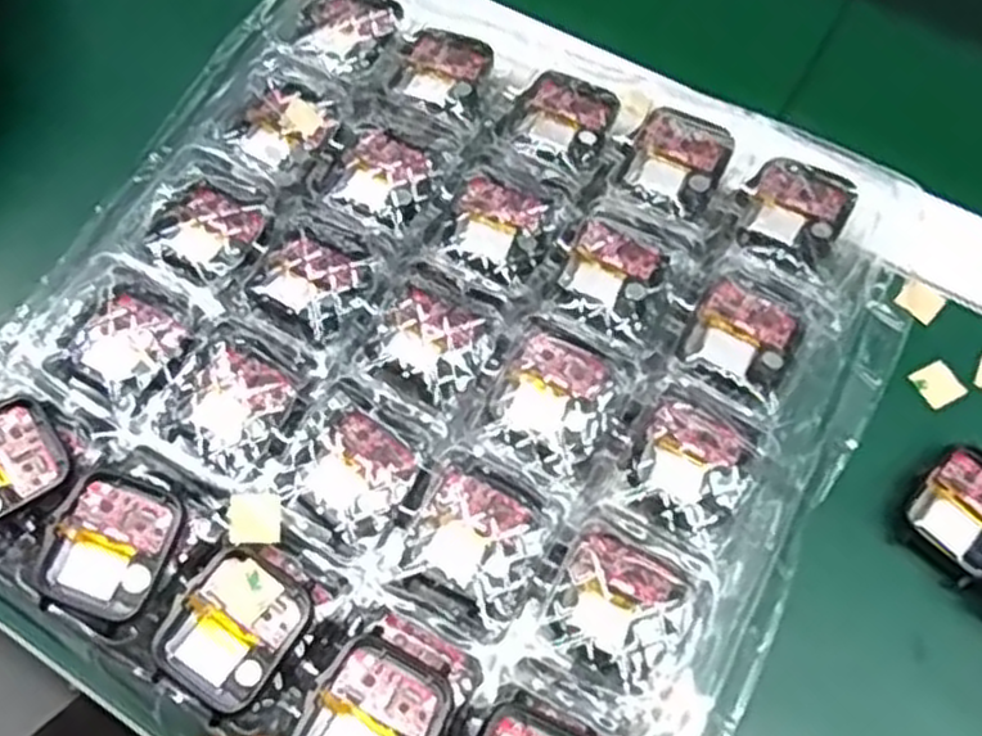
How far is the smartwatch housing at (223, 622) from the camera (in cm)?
27.1
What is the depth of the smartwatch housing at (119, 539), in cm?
27.9
